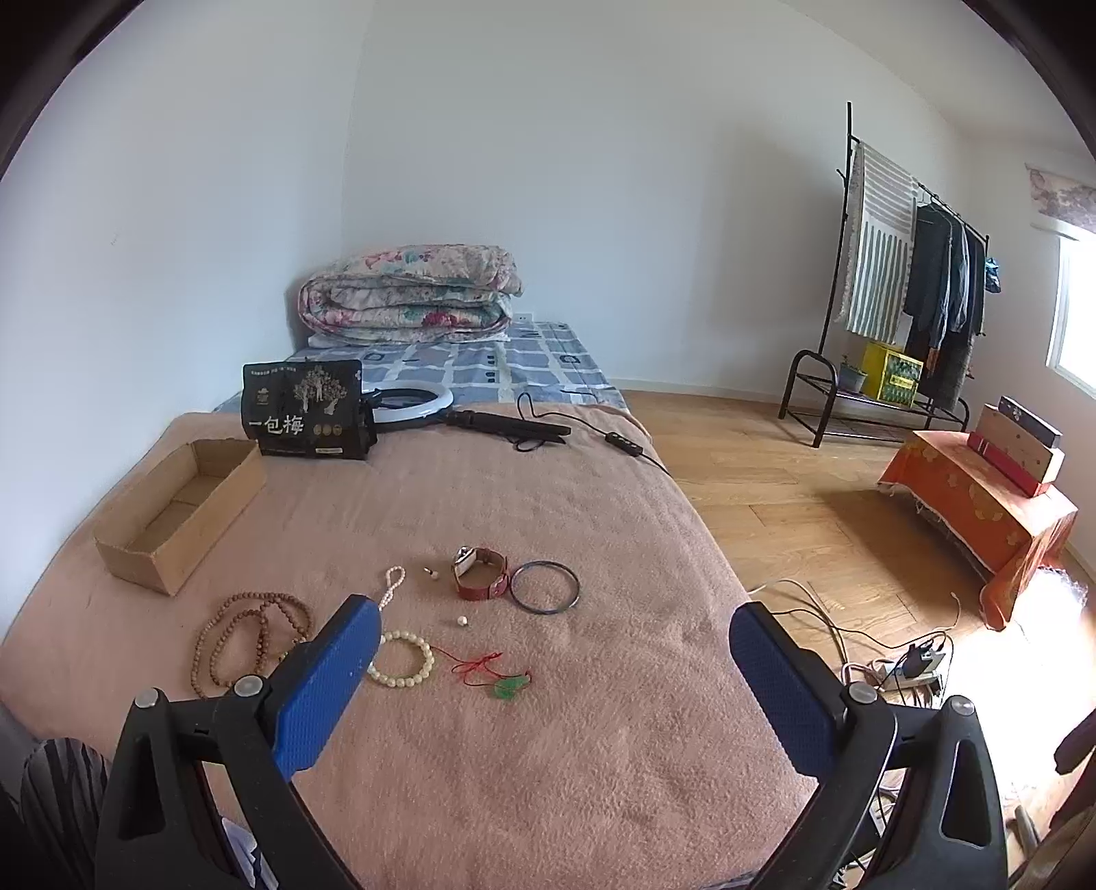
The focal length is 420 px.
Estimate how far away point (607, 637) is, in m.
0.362
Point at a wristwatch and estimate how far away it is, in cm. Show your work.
Pixel: (466, 557)
Edge pixels: (453, 573), (507, 573)
Size in pixels = 507 - 453 = 54 px
True size ~ 5.5 cm
Depth = focal length * true size / size in pixels = 420 * 5.5 / 54 = 42.8 cm
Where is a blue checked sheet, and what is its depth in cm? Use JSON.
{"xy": [546, 363], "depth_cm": 119.0}
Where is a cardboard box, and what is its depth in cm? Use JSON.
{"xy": [196, 486], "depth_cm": 48.4}
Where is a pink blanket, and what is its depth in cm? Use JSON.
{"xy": [637, 765], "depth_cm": 25.5}
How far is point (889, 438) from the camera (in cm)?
184.1
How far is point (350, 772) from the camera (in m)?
0.223
